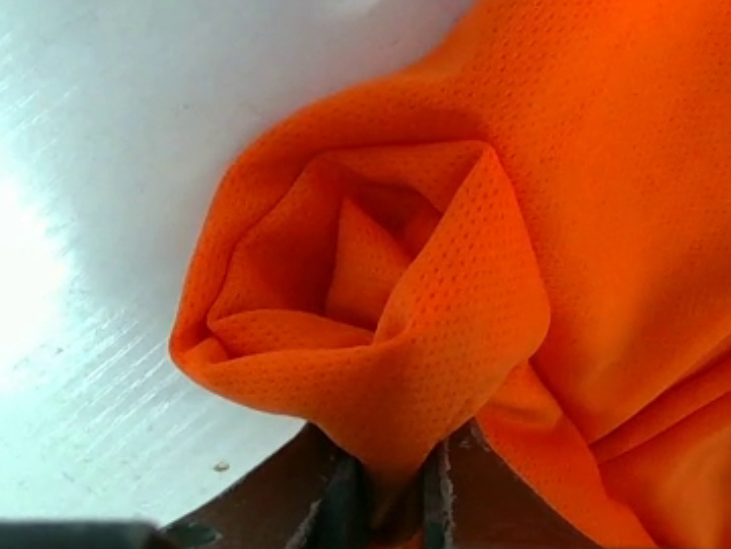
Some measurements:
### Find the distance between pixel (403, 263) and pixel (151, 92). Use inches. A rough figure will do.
2 inches

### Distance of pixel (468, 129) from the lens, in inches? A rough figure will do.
5 inches

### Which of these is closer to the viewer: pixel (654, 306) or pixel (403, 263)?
pixel (403, 263)

